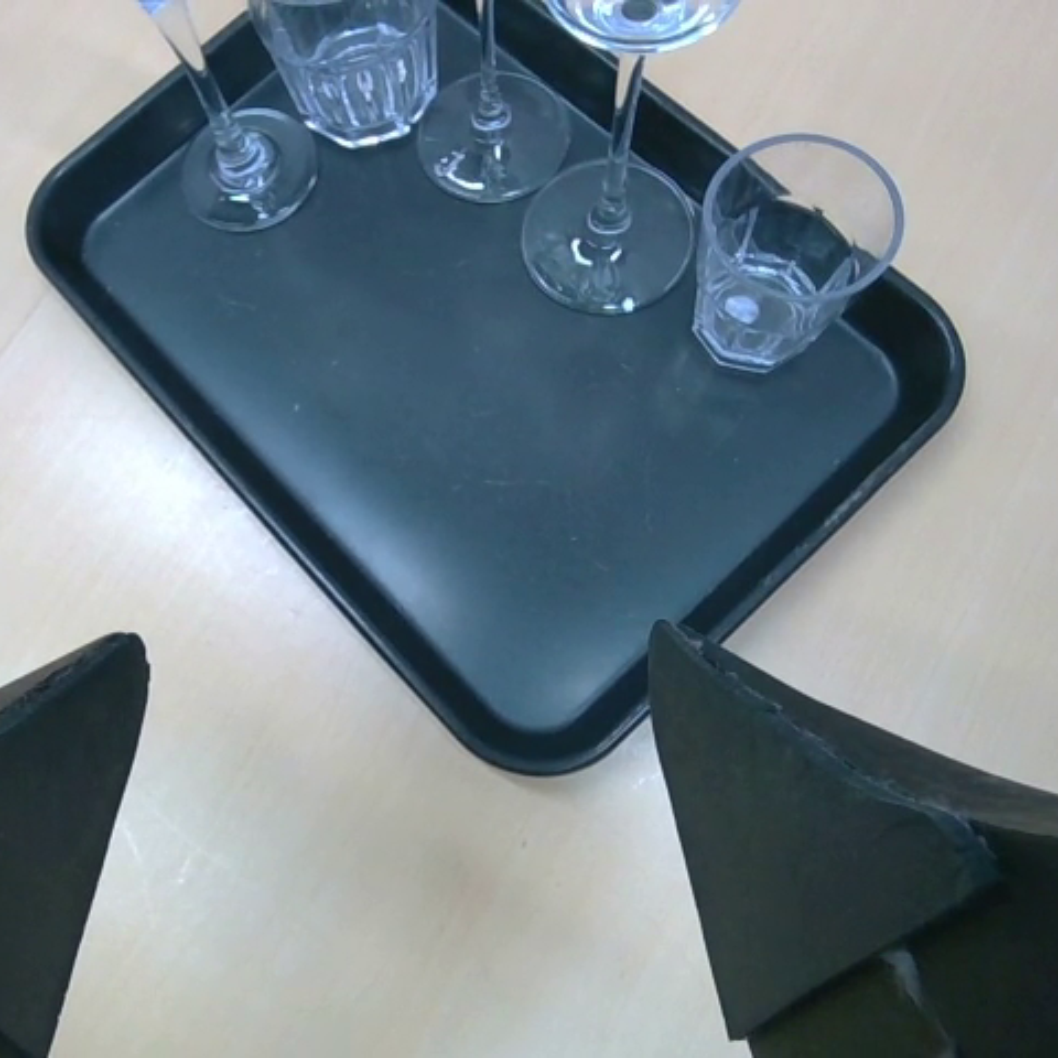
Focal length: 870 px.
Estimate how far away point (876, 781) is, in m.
0.08
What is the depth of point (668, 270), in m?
0.36
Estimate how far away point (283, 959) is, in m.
0.31
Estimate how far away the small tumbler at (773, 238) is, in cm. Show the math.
Physical size ≈ 6.1 cm
Endpoints: (715, 179), (842, 307)
Size in the image = √((842 − 715)² + (307 − 179)²) = 180 px
Depth = focal length × physical size ÷ size in the image = 870 × 6.1 ÷ 180 = 29.5 cm
